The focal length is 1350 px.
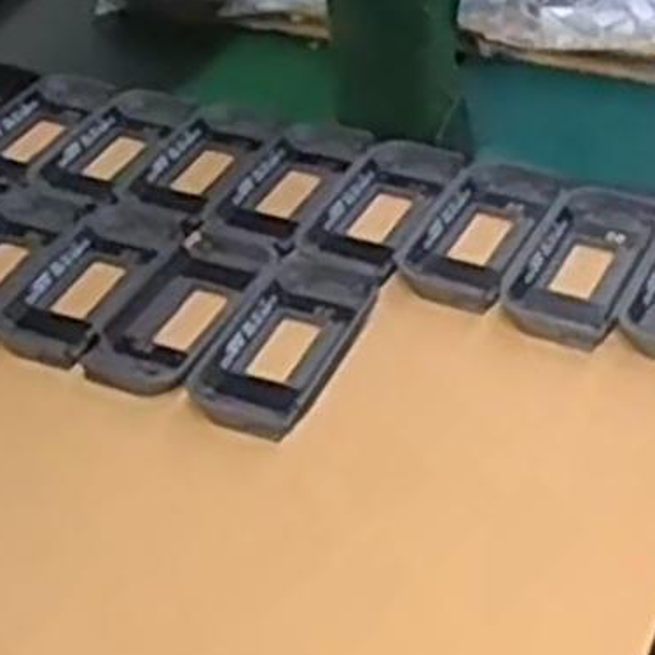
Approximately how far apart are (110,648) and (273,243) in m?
0.16

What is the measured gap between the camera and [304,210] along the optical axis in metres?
0.48

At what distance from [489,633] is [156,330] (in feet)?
0.51

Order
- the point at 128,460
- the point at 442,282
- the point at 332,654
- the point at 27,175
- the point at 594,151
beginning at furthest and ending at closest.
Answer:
the point at 594,151, the point at 27,175, the point at 442,282, the point at 128,460, the point at 332,654

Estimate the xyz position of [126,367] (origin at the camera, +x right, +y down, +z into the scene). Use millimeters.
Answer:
(-63, 13, 427)

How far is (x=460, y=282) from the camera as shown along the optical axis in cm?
44.3

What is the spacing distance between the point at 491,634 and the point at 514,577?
19 mm

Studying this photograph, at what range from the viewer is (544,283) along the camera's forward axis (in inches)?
17.35

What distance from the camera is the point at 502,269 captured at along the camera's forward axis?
0.45 metres

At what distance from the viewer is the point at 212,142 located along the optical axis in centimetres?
52.7

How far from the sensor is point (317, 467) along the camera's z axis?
1.286 ft

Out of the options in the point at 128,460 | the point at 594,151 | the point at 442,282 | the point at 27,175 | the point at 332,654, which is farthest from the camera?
the point at 594,151

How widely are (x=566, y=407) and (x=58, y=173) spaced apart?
0.22m

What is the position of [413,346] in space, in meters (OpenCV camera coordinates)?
(0.027, 0.006, 0.423)

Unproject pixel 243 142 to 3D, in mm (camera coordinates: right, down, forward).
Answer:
(-33, -73, 527)

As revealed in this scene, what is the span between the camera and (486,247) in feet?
1.52

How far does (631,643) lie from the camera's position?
1.120ft

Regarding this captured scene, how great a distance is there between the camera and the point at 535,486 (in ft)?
1.25

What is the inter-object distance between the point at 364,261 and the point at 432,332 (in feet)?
0.14

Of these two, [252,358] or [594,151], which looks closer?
[252,358]

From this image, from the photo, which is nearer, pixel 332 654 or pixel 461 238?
pixel 332 654

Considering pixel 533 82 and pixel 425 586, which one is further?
pixel 533 82

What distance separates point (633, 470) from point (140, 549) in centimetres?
14.1
